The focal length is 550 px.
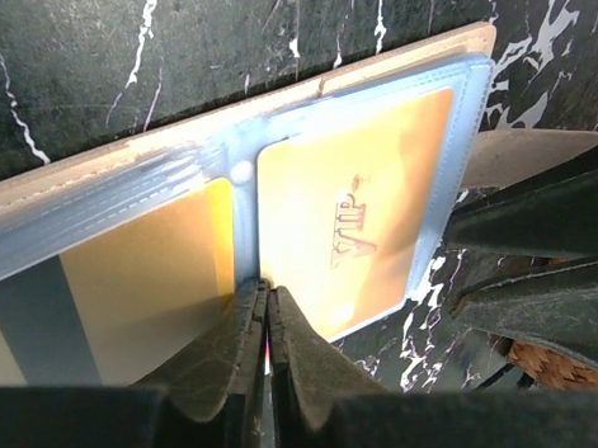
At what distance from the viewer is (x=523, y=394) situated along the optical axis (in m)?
0.04

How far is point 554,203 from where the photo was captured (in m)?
0.16

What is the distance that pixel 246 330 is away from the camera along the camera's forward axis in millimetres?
107

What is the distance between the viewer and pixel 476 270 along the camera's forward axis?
0.25 metres

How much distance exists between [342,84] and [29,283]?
0.08 m

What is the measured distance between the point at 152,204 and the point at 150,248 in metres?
0.01

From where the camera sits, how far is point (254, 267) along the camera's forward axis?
13.6 centimetres

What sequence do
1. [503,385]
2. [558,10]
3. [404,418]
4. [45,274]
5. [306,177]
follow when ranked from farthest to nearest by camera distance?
[503,385] > [558,10] > [306,177] > [45,274] > [404,418]

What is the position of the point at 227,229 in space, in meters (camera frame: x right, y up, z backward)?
(-0.016, -0.001, -0.122)

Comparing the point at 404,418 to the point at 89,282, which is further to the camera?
the point at 89,282

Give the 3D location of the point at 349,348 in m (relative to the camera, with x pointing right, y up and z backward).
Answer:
(0.020, -0.049, -0.217)

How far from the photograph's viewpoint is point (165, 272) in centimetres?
11.7

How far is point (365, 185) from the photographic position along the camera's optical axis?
0.461 ft

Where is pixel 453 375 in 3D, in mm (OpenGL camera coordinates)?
(93, -91, -334)

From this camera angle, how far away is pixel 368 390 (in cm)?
8.0

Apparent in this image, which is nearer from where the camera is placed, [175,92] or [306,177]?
[175,92]

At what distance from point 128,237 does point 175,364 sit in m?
0.03

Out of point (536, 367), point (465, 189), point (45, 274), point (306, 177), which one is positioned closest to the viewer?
point (45, 274)

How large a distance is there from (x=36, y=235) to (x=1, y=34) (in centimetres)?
3.4

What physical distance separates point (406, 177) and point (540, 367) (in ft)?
0.88

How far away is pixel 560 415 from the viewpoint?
1.31 inches

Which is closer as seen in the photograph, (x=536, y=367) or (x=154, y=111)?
(x=154, y=111)

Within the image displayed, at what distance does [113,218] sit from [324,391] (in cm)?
5.2
